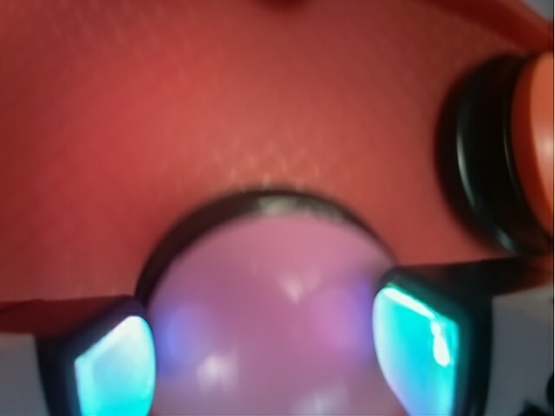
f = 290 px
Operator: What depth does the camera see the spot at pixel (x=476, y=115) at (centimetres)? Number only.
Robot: 9.3
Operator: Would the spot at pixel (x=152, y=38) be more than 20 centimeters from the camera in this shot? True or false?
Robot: False.
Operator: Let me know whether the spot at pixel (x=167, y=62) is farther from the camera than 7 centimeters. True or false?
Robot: True.
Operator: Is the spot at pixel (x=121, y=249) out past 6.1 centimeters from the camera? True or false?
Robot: True.
